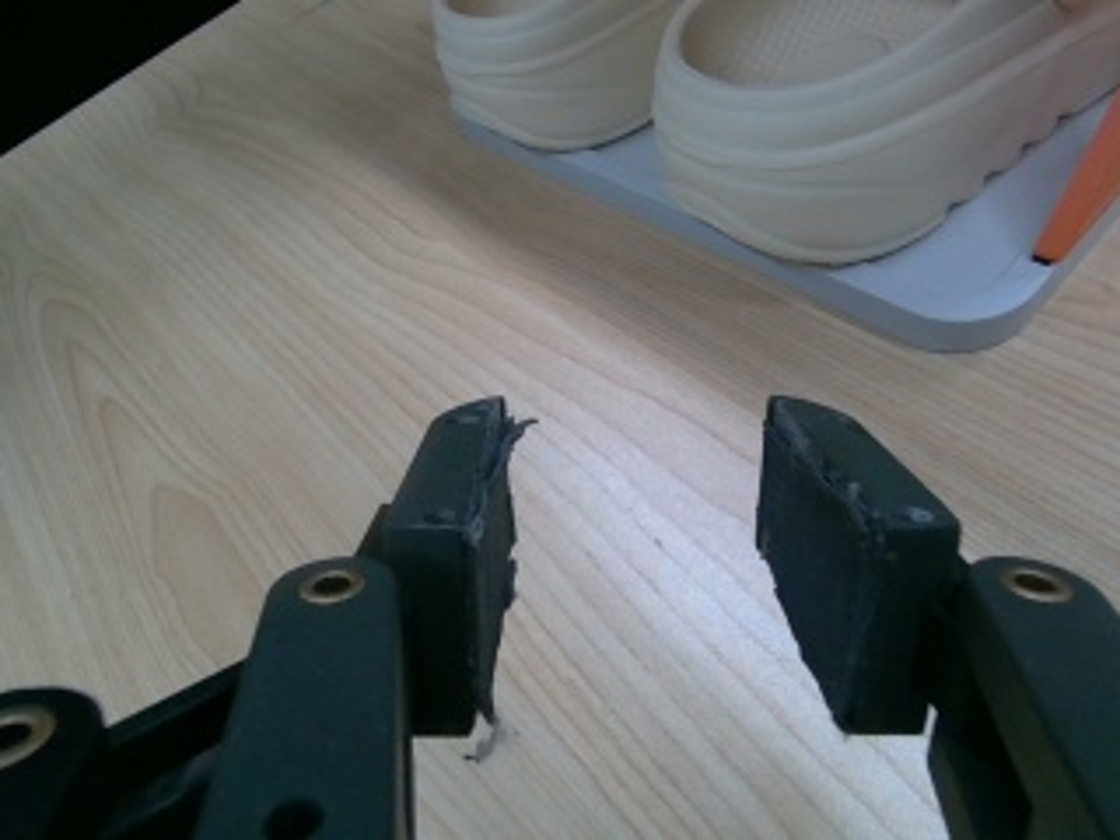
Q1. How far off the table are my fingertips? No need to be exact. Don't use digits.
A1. eight centimetres

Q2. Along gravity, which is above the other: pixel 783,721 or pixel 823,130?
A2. pixel 823,130

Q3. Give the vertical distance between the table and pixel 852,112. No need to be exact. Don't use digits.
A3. six centimetres

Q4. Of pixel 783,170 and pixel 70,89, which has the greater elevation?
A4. pixel 783,170

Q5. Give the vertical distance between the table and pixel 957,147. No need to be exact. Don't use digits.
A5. four centimetres

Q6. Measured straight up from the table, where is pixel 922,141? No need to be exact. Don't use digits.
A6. four centimetres

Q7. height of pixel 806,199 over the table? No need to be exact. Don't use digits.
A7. four centimetres

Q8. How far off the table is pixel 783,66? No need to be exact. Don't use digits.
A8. four centimetres

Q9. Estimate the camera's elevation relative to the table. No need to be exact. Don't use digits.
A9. seventeen centimetres

